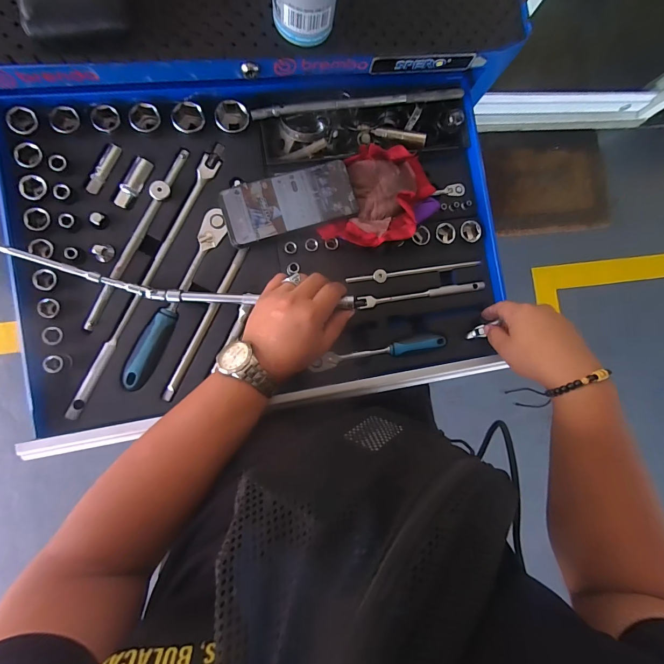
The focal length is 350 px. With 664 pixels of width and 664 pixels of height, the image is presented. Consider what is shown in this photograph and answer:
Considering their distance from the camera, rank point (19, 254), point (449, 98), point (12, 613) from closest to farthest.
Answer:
point (12, 613) → point (19, 254) → point (449, 98)

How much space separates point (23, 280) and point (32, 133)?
0.167 m

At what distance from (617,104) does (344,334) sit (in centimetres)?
180.1

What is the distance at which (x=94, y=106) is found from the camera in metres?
0.405

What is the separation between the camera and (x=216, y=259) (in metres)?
0.433

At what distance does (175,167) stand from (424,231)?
324 mm

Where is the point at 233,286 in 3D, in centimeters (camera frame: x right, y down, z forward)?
(-12.4, -5.7, 43.6)

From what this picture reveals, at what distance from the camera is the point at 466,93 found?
471 mm

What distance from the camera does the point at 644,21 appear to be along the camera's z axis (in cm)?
144.5

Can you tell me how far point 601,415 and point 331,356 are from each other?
0.942ft

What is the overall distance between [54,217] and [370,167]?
0.379 metres

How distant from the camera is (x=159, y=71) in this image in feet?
1.346

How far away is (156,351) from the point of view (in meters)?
0.416

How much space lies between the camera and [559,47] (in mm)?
1635

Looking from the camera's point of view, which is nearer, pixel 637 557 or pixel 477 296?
pixel 637 557

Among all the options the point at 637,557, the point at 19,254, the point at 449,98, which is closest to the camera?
the point at 637,557

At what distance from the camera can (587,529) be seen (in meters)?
0.333

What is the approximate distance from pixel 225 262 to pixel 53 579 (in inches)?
13.28

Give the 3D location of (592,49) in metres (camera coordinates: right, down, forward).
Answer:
(1.201, -1.303, 1.599)

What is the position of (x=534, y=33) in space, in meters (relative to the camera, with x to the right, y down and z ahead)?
(0.947, -1.398, 1.623)

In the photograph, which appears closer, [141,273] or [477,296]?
[141,273]

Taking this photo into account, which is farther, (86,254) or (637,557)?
(86,254)

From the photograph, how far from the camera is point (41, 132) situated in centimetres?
39.3
